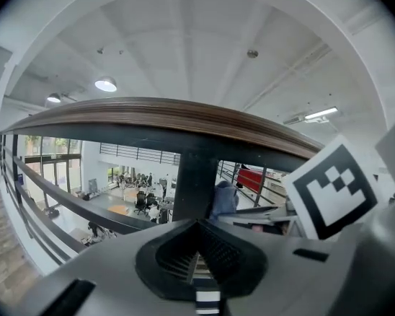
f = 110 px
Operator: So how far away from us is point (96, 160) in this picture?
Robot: 5.64 metres
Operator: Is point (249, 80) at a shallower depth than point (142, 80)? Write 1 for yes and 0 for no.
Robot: 1
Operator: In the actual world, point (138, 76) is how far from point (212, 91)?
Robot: 2.95 metres
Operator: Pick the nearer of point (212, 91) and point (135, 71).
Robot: point (135, 71)
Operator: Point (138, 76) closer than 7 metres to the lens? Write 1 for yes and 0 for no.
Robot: 1
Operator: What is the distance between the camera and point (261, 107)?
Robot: 4.10 metres
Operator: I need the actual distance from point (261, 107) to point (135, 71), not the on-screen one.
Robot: 5.10 metres
